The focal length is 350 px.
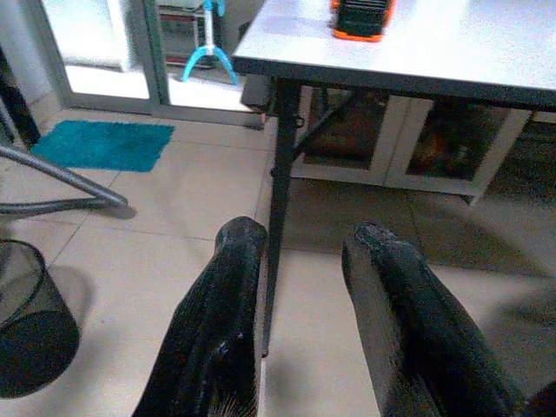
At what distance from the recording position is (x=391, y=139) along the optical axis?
1068mm

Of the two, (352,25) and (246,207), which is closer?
(352,25)

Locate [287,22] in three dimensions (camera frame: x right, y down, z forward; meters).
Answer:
(0.011, -0.222, 0.429)

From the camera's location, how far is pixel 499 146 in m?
1.05

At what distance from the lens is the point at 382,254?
77 mm

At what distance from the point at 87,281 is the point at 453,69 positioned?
951 mm

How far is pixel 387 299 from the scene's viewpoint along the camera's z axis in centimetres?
6.9

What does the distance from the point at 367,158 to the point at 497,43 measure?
2.385 feet

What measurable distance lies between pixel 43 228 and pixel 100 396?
549 mm

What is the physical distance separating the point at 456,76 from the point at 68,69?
1.61m

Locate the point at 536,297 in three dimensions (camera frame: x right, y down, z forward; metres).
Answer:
(0.697, 0.252, 0.950)

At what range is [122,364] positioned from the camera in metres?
0.79

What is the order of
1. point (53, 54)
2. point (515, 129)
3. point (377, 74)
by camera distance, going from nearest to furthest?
1. point (377, 74)
2. point (515, 129)
3. point (53, 54)

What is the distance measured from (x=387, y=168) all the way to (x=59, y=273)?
39.75 inches

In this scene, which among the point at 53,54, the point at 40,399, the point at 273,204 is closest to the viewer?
the point at 273,204

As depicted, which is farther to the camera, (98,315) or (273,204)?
(98,315)

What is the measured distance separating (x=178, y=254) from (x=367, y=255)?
0.98 metres

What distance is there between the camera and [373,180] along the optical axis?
118.4cm

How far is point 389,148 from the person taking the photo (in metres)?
1.09

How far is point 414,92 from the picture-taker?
0.33m

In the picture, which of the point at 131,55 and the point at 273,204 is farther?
the point at 131,55

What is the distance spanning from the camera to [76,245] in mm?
1003

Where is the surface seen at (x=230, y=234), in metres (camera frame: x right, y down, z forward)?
(-0.012, 0.007, 0.085)
